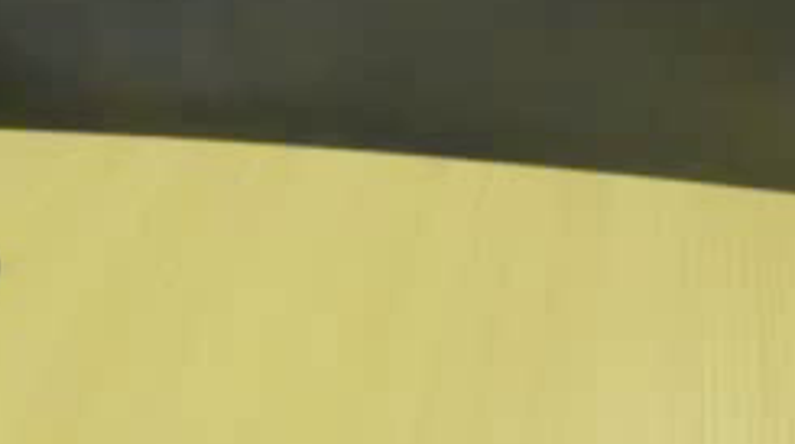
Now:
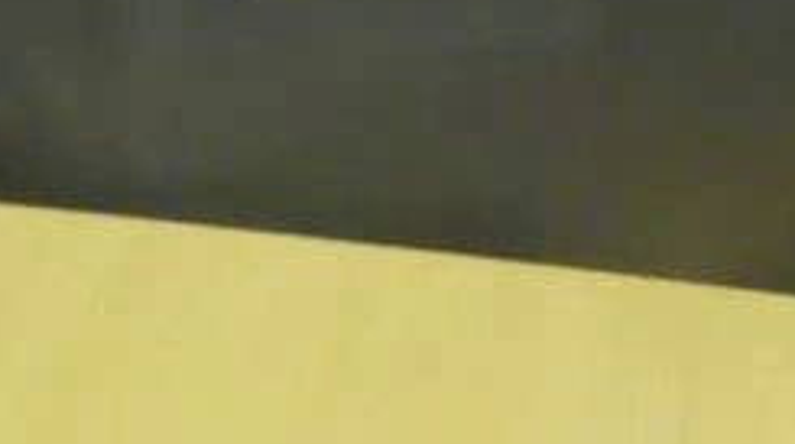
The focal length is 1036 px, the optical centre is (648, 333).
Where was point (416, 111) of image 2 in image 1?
[463, 30]
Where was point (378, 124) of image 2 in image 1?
[419, 46]
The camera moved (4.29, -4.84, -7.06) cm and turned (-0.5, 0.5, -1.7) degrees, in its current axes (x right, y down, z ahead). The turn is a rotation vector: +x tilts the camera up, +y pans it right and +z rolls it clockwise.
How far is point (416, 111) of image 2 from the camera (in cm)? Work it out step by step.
In image 1: (463, 30)
Lens distortion: too large to triangulate
Depth ≈ 66.0 cm
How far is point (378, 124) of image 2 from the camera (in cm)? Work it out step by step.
In image 1: (419, 46)
Lens distortion: too large to triangulate
Depth ≈ 66.5 cm
